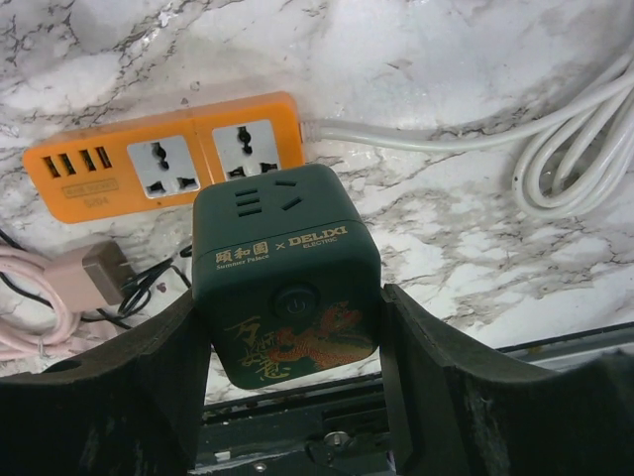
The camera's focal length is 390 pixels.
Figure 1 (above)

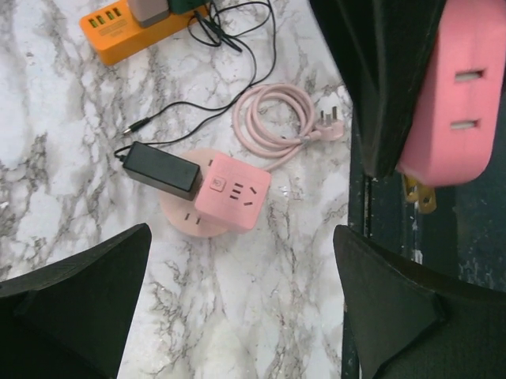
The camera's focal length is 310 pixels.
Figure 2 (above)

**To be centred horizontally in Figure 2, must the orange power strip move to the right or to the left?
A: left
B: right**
B: right

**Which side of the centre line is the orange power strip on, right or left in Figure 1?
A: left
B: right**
A: left

